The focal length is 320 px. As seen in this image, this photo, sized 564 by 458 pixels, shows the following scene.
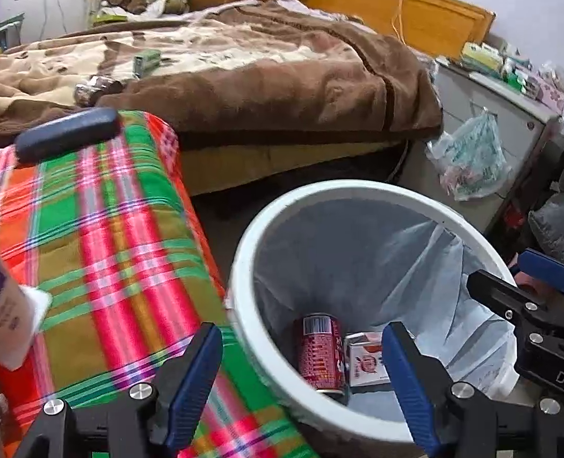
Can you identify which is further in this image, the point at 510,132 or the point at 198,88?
the point at 510,132

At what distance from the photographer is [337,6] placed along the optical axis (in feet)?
4.754

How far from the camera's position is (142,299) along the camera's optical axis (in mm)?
186

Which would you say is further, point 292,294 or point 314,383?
point 292,294

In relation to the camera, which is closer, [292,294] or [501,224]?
[292,294]

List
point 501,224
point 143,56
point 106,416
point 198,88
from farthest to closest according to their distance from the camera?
point 501,224 → point 143,56 → point 198,88 → point 106,416

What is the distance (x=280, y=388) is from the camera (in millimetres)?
157

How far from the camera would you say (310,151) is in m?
0.799

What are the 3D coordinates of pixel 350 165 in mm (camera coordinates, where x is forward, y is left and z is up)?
(1038, -228, 213)

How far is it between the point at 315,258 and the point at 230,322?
13.5cm

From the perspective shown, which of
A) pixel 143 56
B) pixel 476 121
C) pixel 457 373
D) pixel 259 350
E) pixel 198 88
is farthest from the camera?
pixel 476 121

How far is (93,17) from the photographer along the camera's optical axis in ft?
5.502

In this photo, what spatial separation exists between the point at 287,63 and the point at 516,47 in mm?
978

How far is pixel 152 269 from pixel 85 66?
93.4cm

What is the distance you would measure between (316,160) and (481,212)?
554mm

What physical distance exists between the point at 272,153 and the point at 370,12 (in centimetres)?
116.3

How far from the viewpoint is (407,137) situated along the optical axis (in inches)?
35.92

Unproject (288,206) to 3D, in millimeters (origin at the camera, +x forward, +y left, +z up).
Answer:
(268, -6, 19)

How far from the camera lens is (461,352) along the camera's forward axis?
260 mm

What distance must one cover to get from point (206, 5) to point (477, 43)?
1.850 metres

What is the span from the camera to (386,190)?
0.988 feet

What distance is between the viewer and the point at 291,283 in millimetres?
293

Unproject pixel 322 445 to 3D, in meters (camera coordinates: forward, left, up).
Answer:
(0.161, -0.023, -0.132)
